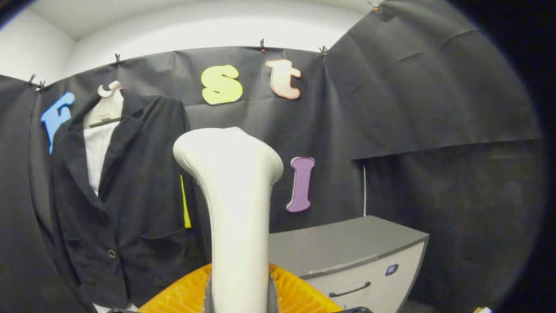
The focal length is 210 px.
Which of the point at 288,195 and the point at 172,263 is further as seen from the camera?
the point at 288,195

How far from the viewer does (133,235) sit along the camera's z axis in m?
0.326

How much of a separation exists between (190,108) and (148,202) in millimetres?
629

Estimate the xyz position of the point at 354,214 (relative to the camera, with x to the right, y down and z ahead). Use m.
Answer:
(0.413, 0.331, 0.997)

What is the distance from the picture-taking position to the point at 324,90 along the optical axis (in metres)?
1.077

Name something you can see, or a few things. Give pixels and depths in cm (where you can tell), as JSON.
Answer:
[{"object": "garment steamer", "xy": [234, 218]}, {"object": "pale hanger", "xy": [106, 106]}, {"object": "black jacket", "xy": [128, 204], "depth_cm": 34.4}, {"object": "grey cabinet", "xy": [353, 256], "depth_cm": 41.6}]

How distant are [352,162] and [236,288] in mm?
1019

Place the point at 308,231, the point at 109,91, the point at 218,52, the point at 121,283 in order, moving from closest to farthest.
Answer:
the point at 121,283, the point at 109,91, the point at 308,231, the point at 218,52

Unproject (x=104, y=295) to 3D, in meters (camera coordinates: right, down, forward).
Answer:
(-0.410, 0.379, 0.241)

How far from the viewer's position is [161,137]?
16.39 inches

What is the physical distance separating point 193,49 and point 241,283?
1.192m

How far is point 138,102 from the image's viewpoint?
42.2 cm

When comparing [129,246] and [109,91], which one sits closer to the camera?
[129,246]

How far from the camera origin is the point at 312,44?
1.089m

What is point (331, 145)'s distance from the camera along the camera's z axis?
40.77 inches

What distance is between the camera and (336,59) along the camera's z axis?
3.247ft

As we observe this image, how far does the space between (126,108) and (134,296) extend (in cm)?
53.5

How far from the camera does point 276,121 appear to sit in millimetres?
968
